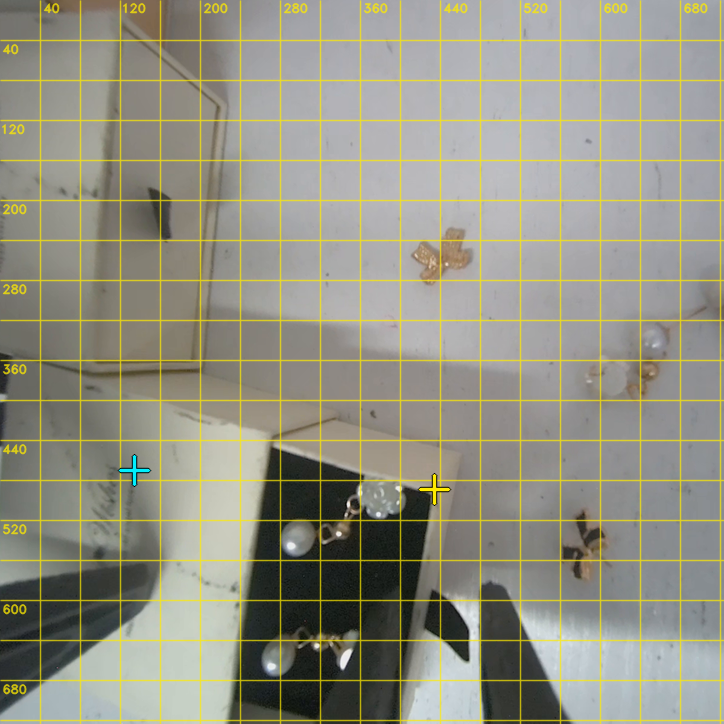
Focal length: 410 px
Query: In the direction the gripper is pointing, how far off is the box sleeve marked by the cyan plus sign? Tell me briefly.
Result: Roughly 1.6 cm ahead of the tips.
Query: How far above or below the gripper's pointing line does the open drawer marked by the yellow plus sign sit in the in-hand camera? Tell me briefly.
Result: Approximately 2.7 cm up.
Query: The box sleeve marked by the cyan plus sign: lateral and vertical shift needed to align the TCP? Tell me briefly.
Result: About 7.1 cm left and 2.4 cm up.
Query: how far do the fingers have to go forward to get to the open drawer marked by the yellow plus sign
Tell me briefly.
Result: 0.7 cm.
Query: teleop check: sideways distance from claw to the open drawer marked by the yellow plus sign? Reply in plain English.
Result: 0.2 cm right to line up with the open drawer marked by the yellow plus sign.
